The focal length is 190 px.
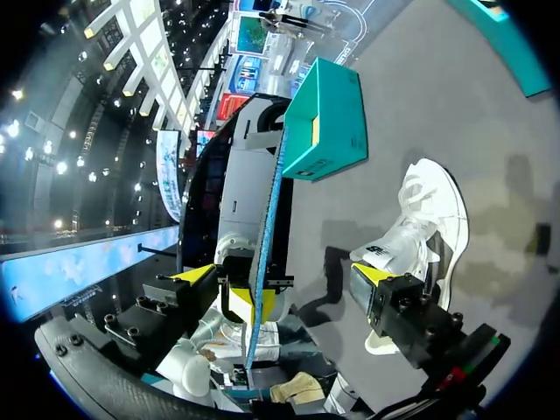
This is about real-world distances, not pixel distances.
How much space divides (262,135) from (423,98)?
2.213ft

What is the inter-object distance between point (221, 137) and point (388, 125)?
268.0 centimetres

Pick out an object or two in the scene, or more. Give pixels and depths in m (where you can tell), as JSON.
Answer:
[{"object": "shoe", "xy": [420, 227], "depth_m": 0.175}, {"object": "insole", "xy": [269, 227]}]

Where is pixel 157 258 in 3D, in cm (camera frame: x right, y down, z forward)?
(-468.9, 210.9, 546.3)

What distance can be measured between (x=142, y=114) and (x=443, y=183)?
7.406 meters

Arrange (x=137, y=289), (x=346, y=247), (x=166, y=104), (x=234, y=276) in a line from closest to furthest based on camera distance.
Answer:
(x=234, y=276)
(x=346, y=247)
(x=137, y=289)
(x=166, y=104)

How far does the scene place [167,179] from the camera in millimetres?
5625

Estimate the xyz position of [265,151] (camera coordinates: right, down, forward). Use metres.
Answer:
(-0.278, -0.754, 2.734)

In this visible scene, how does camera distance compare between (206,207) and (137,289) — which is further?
(137,289)

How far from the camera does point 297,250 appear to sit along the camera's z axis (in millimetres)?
841

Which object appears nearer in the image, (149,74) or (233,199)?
(233,199)

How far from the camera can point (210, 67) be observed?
19.722 feet

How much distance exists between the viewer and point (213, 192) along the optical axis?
2558 millimetres

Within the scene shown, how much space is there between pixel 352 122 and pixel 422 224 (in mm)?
324

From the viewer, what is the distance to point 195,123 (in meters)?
6.135

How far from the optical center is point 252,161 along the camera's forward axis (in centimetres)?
267.0

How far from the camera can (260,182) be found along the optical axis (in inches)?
105.44

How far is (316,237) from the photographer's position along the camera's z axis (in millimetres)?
673
